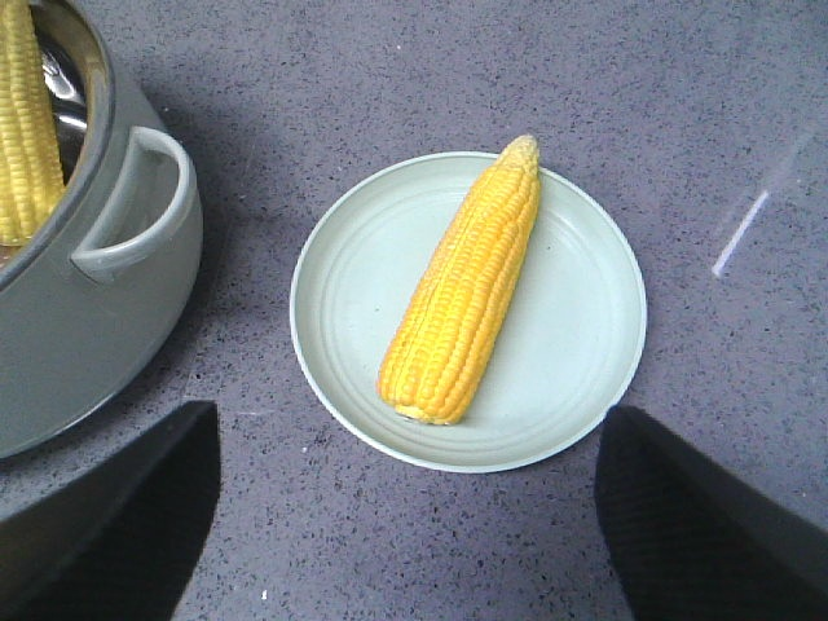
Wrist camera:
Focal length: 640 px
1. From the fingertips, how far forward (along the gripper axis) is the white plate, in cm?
22.6
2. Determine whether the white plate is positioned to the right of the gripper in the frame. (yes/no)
yes
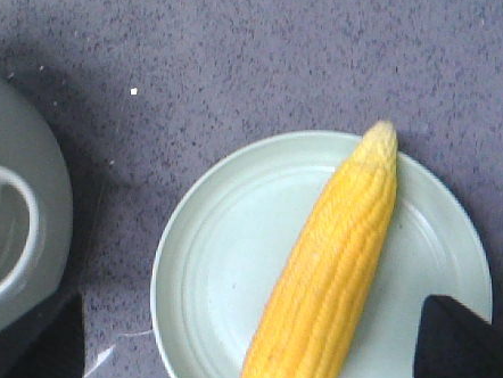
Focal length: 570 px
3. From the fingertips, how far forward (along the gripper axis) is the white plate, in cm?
23.3
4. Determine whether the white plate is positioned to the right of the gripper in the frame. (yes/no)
no
